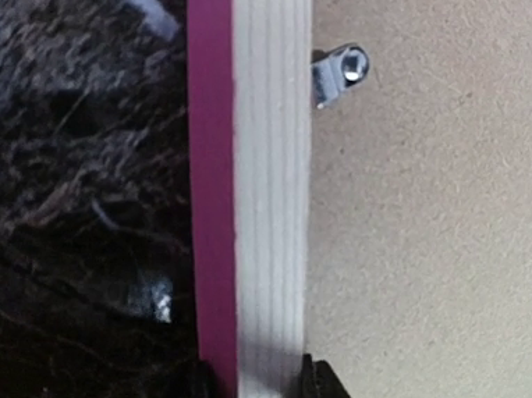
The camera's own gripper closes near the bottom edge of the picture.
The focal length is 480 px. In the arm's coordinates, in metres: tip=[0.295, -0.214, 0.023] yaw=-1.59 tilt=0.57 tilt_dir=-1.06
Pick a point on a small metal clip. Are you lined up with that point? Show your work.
Small metal clip: at (341, 68)
Spot straight below the gripper: (255, 383)
Error right in the image ≈ 0.019 m
Error up in the image ≈ 0.065 m
Image right, in the arm's axes = (cos(yaw), sin(yaw)) = (cos(-1.59), sin(-1.59)) = (-0.019, -1.000)
Image up, in the arm's axes = (-sin(yaw), cos(yaw)) = (1.000, -0.019)
Move = error right * image right + error up * image up = 0.019 * (-0.019, -1.000) + 0.065 * (1.000, -0.019) = (0.065, -0.020) m
New position = tip + move = (0.295, -0.214) + (0.065, -0.020) = (0.360, -0.234) m
Length of the move = sqrt(0.065^2 + (-0.020)^2) = 0.068 m
Lined up (within 0.02 m)? 0.068 >= 0.02, so no
